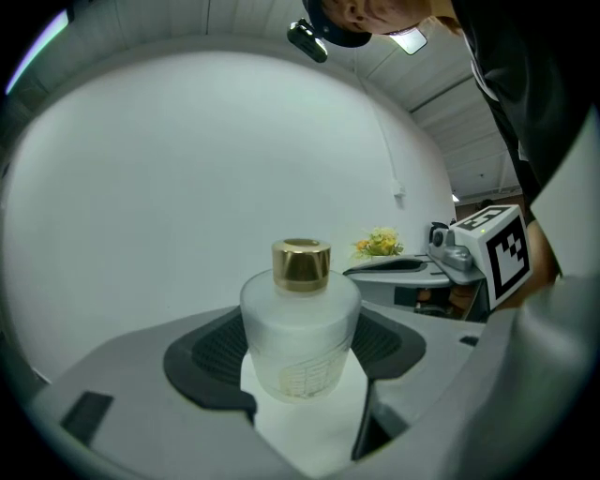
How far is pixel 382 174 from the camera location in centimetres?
63.3

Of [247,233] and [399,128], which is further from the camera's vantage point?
[399,128]

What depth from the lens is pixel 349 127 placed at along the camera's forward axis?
565mm

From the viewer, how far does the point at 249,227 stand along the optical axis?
1.391ft

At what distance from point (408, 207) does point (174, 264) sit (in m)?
1.118

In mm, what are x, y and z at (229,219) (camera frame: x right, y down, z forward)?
(-221, -56, 402)

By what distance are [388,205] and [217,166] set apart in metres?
0.759

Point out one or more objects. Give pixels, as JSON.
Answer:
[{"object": "small bottle", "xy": [300, 328]}]

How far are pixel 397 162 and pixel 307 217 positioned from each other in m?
0.694

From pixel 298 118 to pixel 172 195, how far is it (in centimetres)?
54.6

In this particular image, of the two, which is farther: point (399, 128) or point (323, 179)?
point (399, 128)

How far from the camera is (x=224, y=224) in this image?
39.7cm

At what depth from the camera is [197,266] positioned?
0.364m

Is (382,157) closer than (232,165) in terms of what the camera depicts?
No

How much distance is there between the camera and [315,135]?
50.3 cm

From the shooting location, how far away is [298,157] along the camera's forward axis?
0.480 meters

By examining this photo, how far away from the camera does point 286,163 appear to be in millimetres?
465

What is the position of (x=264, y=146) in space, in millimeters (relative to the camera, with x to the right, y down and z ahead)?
(-128, -321, 436)
